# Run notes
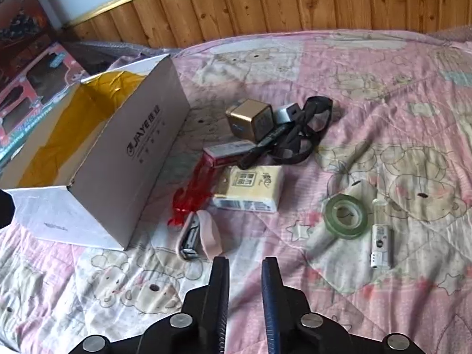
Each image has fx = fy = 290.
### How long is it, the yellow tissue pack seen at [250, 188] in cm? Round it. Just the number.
8

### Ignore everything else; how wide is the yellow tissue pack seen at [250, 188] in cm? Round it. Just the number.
5

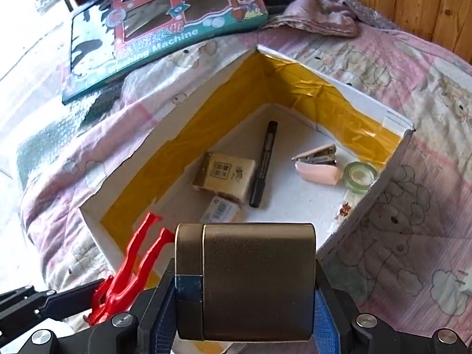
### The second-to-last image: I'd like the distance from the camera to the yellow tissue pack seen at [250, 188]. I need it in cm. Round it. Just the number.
33

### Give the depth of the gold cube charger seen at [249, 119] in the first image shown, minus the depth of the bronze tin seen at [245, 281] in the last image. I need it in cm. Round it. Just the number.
29

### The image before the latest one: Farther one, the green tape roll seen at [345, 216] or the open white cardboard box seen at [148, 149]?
open white cardboard box

